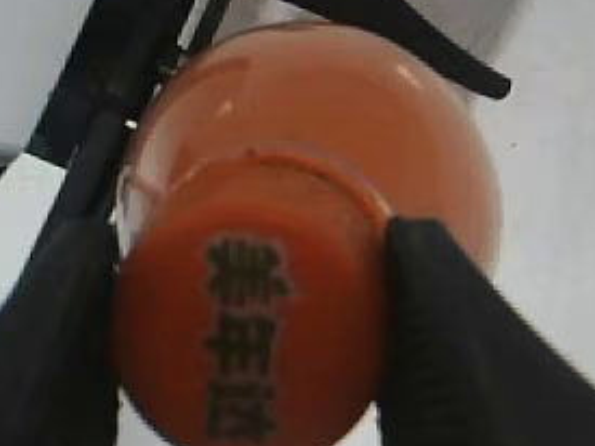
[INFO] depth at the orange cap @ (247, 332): 110 millimeters.
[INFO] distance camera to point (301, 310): 110 millimeters.
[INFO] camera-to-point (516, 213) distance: 341 millimeters.
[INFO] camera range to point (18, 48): 164 millimeters.
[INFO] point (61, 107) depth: 226 millimeters.
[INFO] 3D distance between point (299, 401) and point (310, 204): 20 millimeters.
